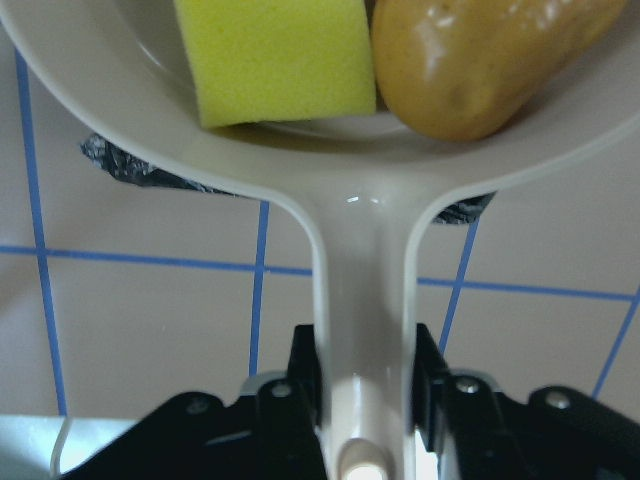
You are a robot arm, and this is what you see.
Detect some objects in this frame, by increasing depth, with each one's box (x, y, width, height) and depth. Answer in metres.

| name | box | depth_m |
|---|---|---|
| orange potato | [371, 0, 255, 141] | 0.156 |
| yellow sponge | [174, 0, 202, 128] | 0.166 |

